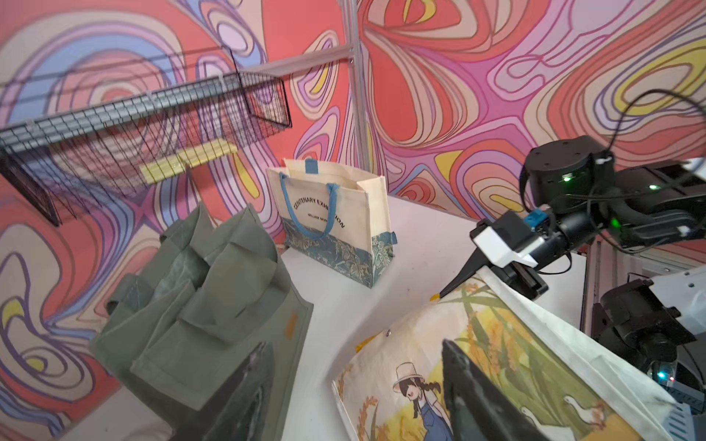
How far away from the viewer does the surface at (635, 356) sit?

around 381 mm

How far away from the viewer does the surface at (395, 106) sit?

around 817 mm

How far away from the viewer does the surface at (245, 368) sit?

around 79 mm

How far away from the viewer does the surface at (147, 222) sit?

around 517 mm

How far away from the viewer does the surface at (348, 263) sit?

around 660 mm

